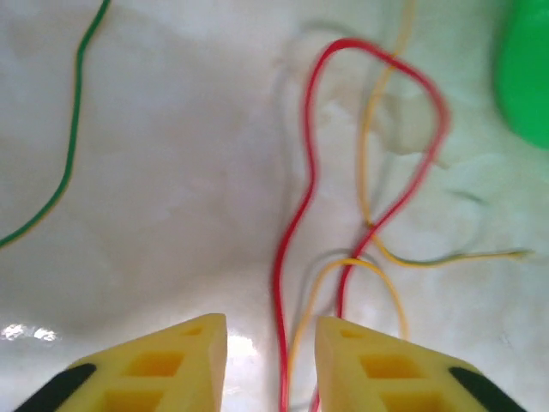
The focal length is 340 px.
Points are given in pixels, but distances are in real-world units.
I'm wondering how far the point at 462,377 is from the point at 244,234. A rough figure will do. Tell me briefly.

Roughly 70 mm in a straight line.

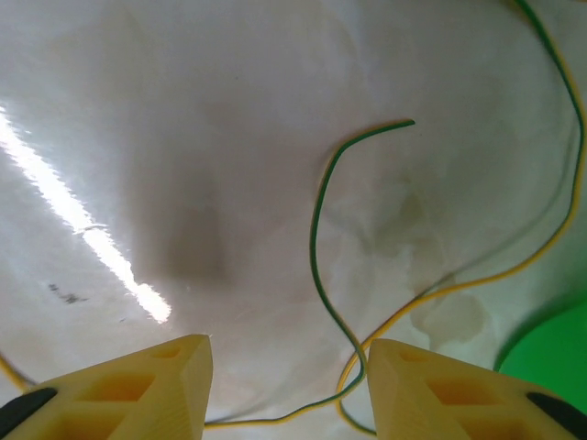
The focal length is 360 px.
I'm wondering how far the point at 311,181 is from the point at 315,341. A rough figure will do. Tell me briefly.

Roughly 60 mm in a straight line.

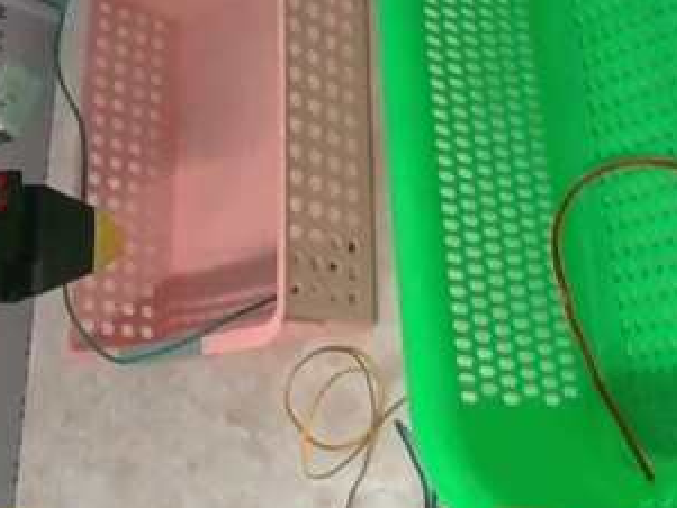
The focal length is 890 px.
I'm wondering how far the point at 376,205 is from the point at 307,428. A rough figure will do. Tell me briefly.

Roughly 139 mm in a straight line.

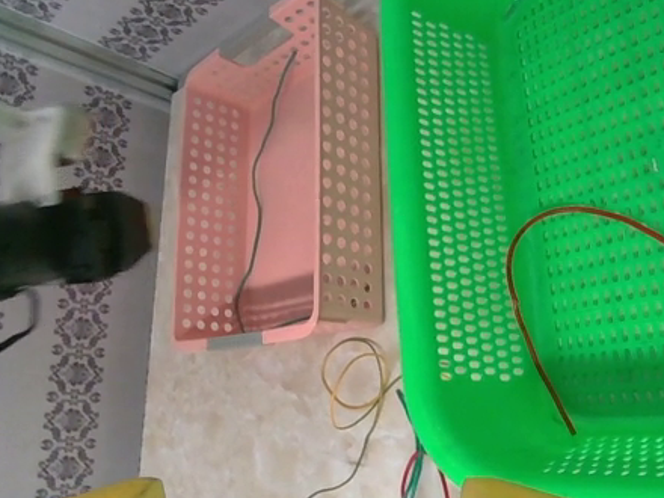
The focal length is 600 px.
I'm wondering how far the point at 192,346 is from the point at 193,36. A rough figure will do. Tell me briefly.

Roughly 440 mm in a straight line.

